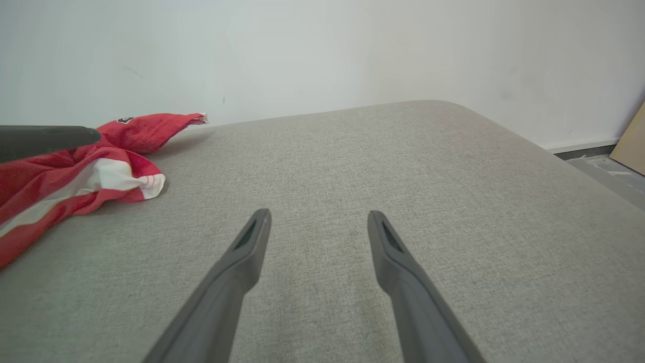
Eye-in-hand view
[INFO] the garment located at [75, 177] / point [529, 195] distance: 41 centimeters
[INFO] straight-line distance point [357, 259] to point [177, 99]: 55 centimeters
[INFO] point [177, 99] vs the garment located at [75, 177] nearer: The garment located at [75, 177]
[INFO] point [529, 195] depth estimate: 22 centimeters
